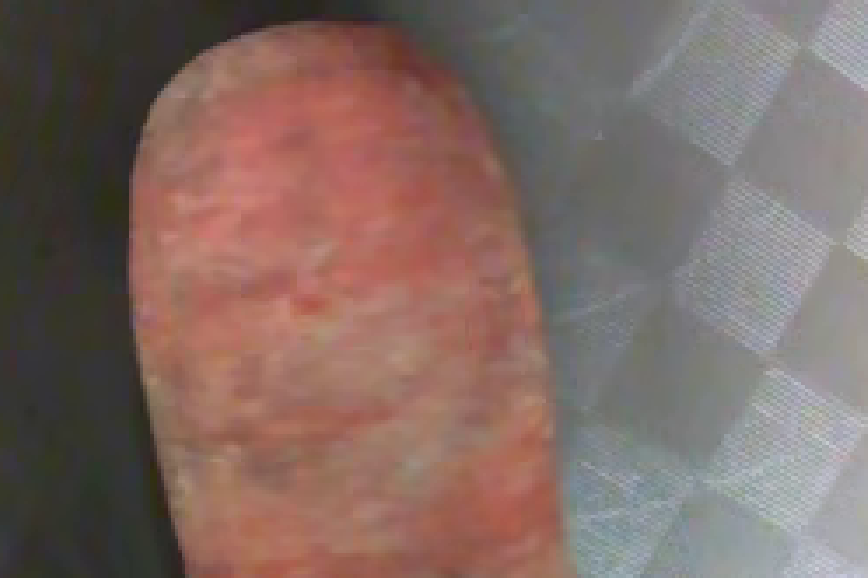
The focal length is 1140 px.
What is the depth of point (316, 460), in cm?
7.2
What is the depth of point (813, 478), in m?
0.11
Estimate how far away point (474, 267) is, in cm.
7.3
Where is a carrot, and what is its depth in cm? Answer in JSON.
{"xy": [341, 348], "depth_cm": 7.1}
